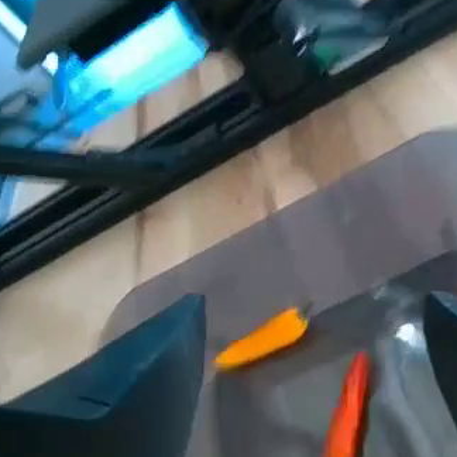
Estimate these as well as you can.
Left/right offset of the red-orange pepper located at [343, 439] with respect to the end effector?
=> Right 1.8cm.
Is the gripper going to be short of the red-orange pepper located at [343, 439] even after moving 10cm in the direction it points? (Y/N)
=> N.
What's the tool-frame vertical offset between the gripper's line and the red-orange pepper located at [343, 439]?
=> Down 10.9cm.
